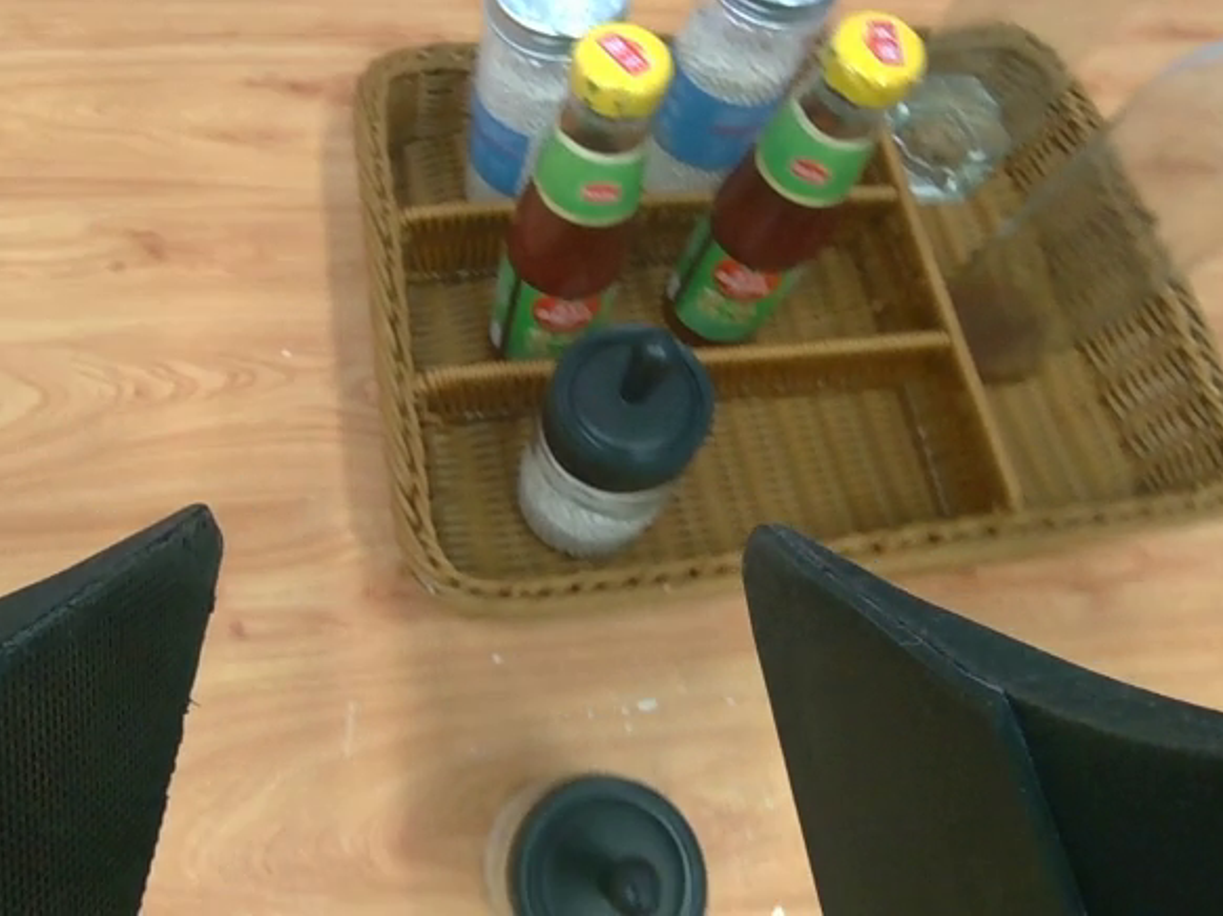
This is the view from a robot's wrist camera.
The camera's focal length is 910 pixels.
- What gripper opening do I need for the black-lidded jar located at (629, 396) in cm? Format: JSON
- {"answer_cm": 5.5}
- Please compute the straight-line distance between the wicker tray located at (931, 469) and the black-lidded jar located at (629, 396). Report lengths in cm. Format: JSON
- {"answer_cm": 21.4}
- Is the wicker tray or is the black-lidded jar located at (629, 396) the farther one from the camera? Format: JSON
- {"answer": "wicker tray"}
